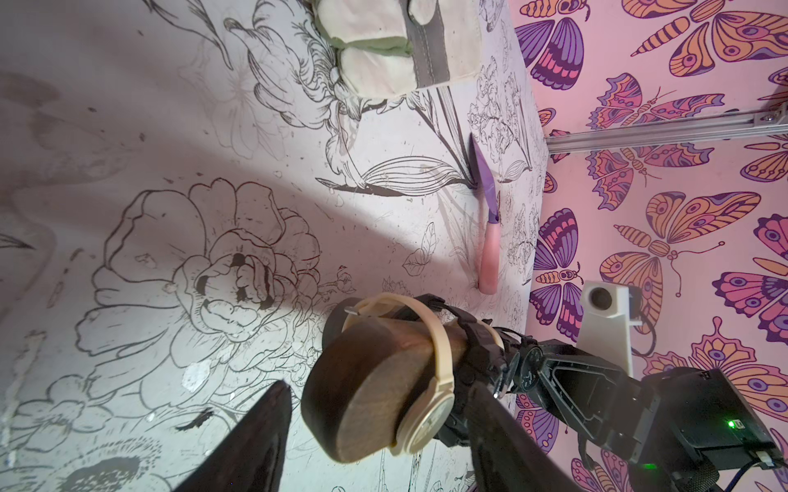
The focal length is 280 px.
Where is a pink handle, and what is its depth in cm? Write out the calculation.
Location: (491, 253)
Endpoints: (486, 294), (493, 223)
Apparent span = √((493 − 486)² + (294 − 223)²) = 71 px
Real span ≈ 9.9 cm
Depth = focal length × real span / apparent span = 280 × 9.9 / 71 = 39.0 cm
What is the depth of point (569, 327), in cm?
69.1
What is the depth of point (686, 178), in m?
0.618
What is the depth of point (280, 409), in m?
0.078
